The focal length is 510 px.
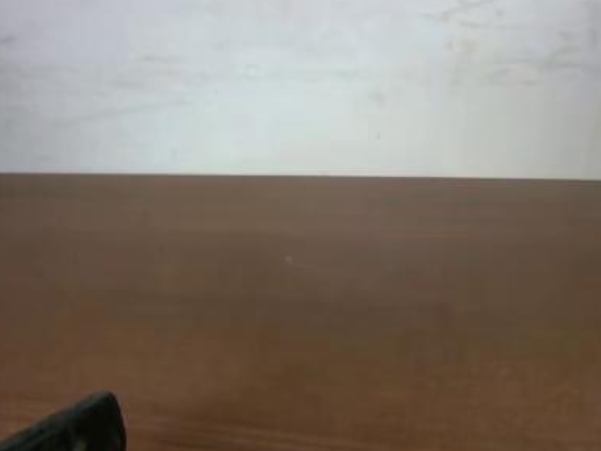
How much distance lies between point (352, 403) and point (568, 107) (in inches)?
16.50

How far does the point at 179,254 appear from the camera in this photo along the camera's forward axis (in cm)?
51.2

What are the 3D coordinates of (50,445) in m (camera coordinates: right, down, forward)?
(-0.036, 0.032, 0.078)

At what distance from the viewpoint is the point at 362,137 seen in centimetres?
61.0

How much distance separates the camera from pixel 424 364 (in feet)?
1.10

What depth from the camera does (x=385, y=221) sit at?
1.724 ft

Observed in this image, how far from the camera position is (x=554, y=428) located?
0.28 meters

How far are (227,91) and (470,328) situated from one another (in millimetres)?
412

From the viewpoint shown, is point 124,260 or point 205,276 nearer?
point 205,276

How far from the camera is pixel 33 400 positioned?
1.175ft

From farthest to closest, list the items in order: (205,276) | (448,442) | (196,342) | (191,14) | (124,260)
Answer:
(191,14)
(124,260)
(205,276)
(196,342)
(448,442)

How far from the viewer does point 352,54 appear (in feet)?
1.86

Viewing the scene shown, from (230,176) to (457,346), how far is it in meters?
0.42

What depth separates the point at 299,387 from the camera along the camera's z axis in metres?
0.33

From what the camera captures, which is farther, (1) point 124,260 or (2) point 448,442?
(1) point 124,260

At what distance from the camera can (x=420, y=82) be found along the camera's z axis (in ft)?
1.84

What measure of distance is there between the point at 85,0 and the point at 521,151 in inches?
20.78

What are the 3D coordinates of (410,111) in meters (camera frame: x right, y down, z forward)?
(0.128, -0.131, 0.580)

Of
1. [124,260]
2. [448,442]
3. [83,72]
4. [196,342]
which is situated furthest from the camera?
[83,72]

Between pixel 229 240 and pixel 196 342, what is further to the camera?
pixel 229 240

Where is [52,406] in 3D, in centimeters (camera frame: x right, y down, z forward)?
(-15.8, 11.7, 35.0)

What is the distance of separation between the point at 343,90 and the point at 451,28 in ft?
0.45

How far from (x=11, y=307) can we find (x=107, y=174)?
30.0 cm
